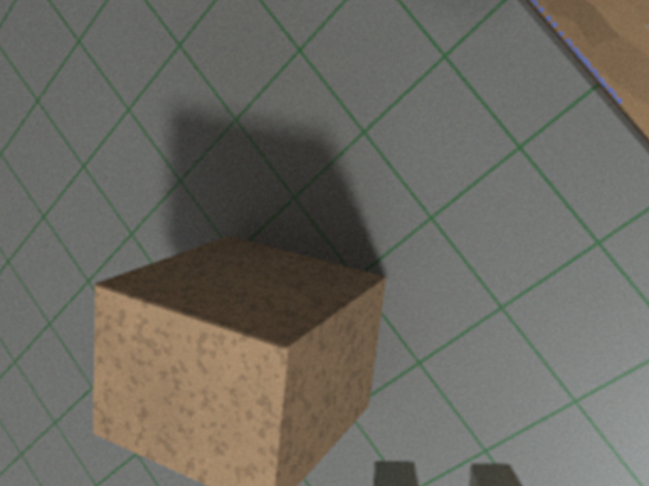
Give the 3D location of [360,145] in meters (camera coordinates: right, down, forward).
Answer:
(0.016, -0.044, 0.286)

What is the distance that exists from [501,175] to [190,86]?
0.524ft

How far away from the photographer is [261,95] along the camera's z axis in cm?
30.4

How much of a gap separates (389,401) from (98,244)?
0.188m

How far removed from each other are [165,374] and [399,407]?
0.116 metres

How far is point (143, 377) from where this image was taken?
9.87 inches

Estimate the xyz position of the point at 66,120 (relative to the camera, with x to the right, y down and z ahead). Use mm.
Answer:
(-145, -69, 365)

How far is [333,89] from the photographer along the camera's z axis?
28.6 centimetres

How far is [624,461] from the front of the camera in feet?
0.865

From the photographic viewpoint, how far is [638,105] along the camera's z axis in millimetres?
1067

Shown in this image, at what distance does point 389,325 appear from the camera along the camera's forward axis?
29.9 cm

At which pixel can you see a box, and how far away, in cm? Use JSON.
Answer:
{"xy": [236, 364], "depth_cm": 22.8}

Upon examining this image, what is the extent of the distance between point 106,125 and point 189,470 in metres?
0.193

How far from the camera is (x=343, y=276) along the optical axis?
28.9 cm

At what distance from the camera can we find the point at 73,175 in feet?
1.219

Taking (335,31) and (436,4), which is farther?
(335,31)
